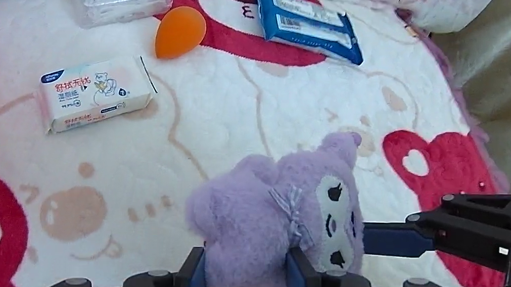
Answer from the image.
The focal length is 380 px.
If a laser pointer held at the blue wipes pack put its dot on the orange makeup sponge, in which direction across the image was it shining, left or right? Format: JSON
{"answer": "left"}
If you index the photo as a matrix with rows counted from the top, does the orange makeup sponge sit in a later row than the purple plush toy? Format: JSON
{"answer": "no"}
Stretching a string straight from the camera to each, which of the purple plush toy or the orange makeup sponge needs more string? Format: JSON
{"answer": "the orange makeup sponge"}
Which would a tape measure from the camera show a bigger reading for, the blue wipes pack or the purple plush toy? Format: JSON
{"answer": "the blue wipes pack"}
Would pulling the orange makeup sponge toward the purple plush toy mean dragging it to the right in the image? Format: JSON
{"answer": "yes"}
